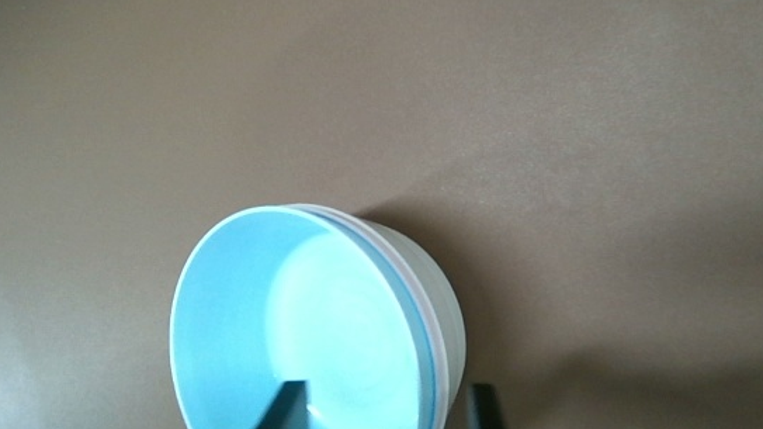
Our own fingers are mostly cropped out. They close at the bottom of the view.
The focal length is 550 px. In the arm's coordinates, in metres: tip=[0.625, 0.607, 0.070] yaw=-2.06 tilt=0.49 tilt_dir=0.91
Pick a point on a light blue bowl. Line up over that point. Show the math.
Light blue bowl: pixel (290, 293)
Going straight down, the gripper lands at: (457, 366)
Error right in the picture ≈ -0.081 m
Error up in the picture ≈ 0.023 m
Picture right, in the arm's axes = (cos(yaw), sin(yaw)) = (cos(-2.06), sin(-2.06)) = (-0.470, -0.883)
Picture up, in the arm's axes = (-sin(yaw), cos(yaw)) = (0.883, -0.470)
Move = error right × picture right + error up × picture up = -0.081 × (-0.470, -0.883) + 0.023 × (0.883, -0.470) = (0.058, 0.061) m
Goal = tip + move = (0.625, 0.607) + (0.058, 0.061) = (0.683, 0.668) m
Length of the move = √(0.058² + 0.061²) = 0.084 m
Already lined up (within 0.02 m)? 0.084 ≥ 0.02, so no
